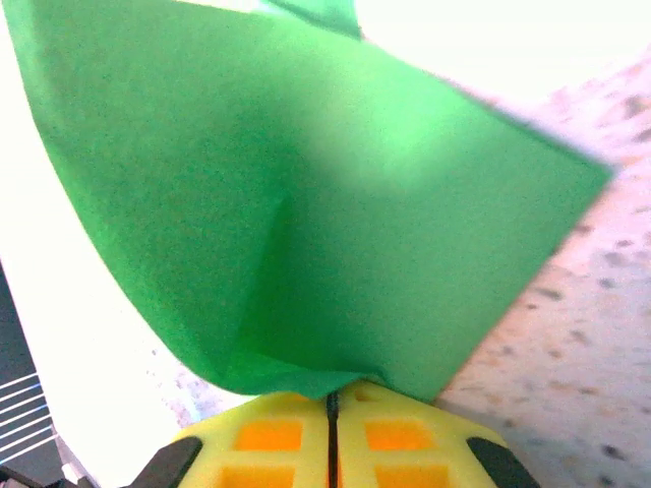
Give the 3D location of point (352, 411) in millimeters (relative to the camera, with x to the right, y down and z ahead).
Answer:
(5, 29, 72)

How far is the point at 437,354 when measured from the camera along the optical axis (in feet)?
0.24

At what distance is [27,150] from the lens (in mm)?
272

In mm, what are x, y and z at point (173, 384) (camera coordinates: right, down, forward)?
(-69, 61, 177)

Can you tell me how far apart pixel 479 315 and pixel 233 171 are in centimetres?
5.2

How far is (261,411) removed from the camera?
72 millimetres

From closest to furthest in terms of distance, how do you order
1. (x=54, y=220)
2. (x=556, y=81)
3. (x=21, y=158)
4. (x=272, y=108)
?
(x=556, y=81)
(x=272, y=108)
(x=54, y=220)
(x=21, y=158)

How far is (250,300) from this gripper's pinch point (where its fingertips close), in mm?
29

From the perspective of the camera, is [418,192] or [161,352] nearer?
[418,192]

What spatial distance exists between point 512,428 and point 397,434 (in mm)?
19

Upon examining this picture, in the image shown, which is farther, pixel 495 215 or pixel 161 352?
pixel 161 352

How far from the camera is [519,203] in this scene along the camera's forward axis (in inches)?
2.21

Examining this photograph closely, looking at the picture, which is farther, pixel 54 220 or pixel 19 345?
pixel 19 345

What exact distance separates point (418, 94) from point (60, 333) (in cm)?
41.1

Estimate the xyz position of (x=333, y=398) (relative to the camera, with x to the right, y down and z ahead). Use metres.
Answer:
(0.001, 0.029, 0.077)

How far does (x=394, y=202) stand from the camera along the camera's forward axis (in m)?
0.07

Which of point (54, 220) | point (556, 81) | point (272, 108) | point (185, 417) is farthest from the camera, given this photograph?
point (54, 220)

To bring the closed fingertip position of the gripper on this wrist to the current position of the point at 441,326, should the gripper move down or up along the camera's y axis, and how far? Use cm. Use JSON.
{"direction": "up", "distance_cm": 2.1}

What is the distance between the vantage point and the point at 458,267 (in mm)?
65

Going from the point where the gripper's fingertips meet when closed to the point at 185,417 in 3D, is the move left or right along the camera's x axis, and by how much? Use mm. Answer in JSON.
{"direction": "left", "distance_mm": 64}

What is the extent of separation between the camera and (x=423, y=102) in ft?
0.20

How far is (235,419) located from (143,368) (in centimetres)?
15.9

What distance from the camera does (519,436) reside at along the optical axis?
0.07 meters

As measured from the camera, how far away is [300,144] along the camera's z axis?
7.6cm

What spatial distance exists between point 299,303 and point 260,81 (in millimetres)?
48

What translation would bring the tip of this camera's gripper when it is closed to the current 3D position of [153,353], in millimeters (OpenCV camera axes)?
(-83, 15, 94)
